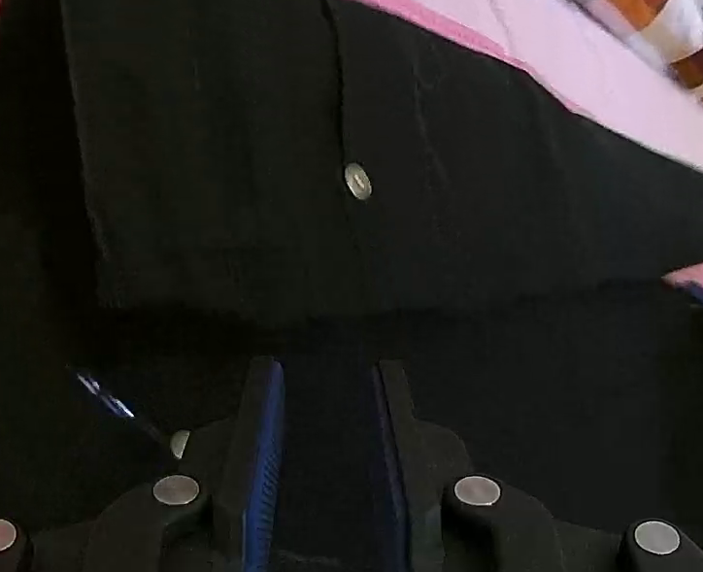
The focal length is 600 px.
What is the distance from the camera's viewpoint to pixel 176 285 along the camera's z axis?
158 mm

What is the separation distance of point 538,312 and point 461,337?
56 millimetres

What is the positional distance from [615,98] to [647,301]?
253 mm

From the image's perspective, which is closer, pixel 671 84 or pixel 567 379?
pixel 567 379

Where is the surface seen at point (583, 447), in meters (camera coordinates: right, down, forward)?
(0.111, 0.080, 0.268)

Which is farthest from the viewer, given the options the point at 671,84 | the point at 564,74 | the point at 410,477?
the point at 671,84

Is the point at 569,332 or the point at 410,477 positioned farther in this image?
the point at 569,332

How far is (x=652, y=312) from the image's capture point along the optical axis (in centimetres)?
33.6

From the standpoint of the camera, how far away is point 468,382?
0.789 feet

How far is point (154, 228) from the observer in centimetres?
15.2

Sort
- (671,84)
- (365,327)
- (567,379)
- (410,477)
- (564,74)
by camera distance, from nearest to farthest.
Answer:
(410,477) < (365,327) < (567,379) < (564,74) < (671,84)

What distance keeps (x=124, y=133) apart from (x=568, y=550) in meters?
0.14

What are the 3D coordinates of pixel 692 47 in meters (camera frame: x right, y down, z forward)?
(0.420, -0.275, 0.601)

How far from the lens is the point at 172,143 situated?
0.16 meters

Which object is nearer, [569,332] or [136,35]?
[136,35]

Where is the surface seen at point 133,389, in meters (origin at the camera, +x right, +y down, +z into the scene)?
(-0.062, 0.031, 0.163)

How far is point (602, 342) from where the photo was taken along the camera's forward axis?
0.978ft

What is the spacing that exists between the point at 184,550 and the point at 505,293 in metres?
0.21

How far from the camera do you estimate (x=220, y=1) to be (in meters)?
0.17

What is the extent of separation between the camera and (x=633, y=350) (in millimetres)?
312

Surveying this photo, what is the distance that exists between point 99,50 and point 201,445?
0.12m

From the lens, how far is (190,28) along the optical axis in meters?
0.16

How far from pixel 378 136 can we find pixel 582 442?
0.18 metres
